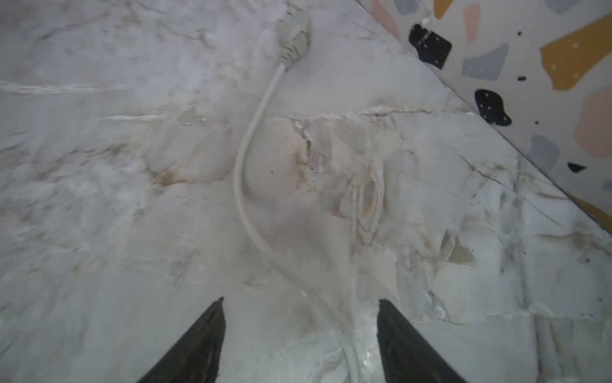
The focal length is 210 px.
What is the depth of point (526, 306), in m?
0.167
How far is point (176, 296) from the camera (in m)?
0.173
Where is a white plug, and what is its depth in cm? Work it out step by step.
Position in the image: (287, 24)
Edges: (279, 37), (311, 34)
Size in pixels = sqrt((311 - 279)^2 + (37 - 34)^2) = 32 px
Physical size ≈ 3.5 cm
Depth = focal length * physical size / size in pixels = 210 * 3.5 / 32 = 23.0 cm
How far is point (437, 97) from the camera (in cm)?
21.2
